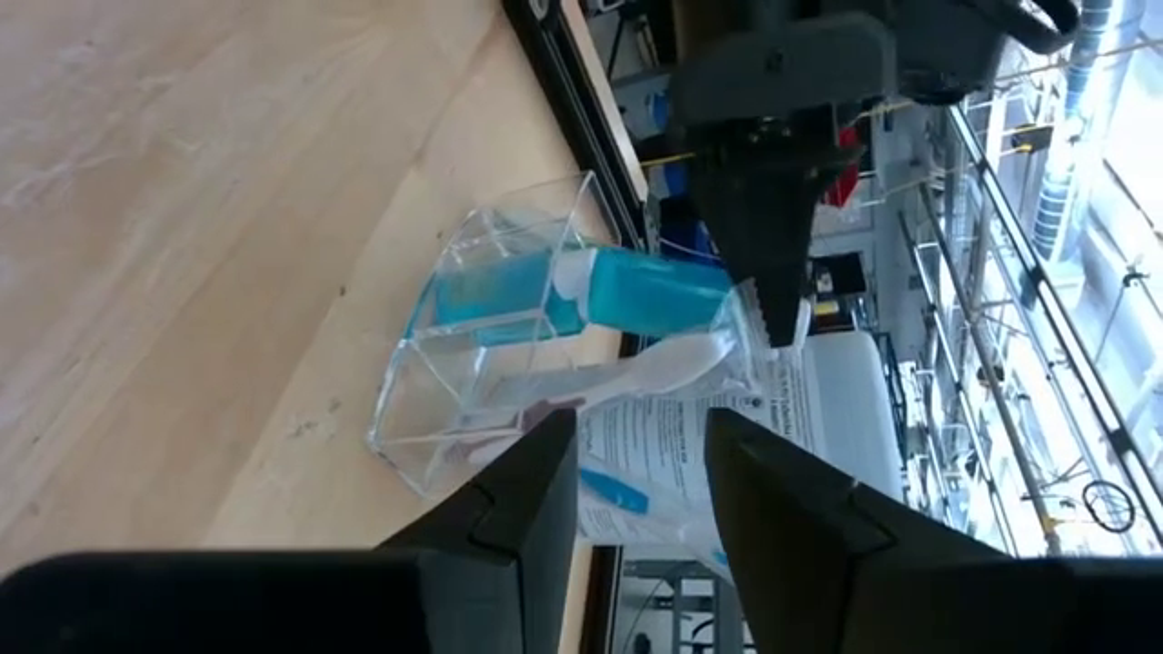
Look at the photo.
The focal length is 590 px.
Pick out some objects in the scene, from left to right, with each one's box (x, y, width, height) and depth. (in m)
1. clear acrylic organizer: [367, 174, 251, 324], 0.288 m
2. blue liquid bottle: [432, 251, 153, 94], 0.281 m
3. blue liquid bottle: [589, 247, 143, 91], 0.254 m

